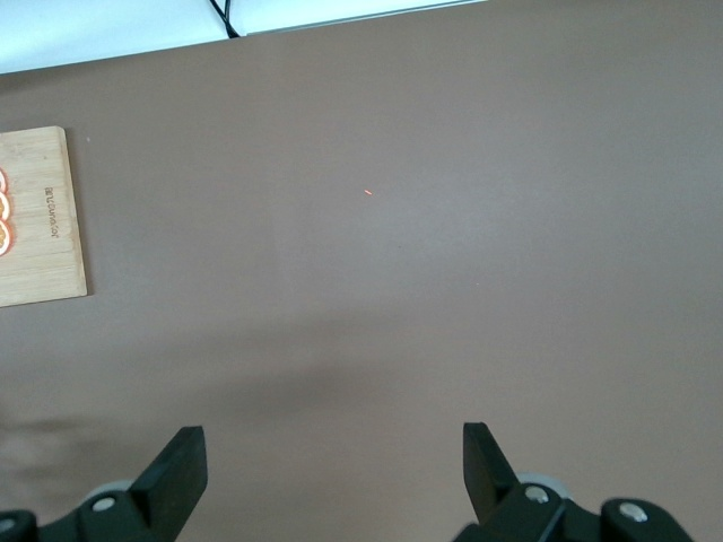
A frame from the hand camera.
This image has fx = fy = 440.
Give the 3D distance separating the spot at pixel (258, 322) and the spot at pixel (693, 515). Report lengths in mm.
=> 653
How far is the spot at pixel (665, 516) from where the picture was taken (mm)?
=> 94
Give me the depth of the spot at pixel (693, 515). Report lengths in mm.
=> 595
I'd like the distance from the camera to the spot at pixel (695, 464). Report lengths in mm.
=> 593
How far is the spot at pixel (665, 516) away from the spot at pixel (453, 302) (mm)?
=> 508
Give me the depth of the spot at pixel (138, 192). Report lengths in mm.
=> 609
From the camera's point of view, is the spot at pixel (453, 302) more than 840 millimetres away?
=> No.
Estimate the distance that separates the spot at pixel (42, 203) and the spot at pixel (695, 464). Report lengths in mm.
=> 968
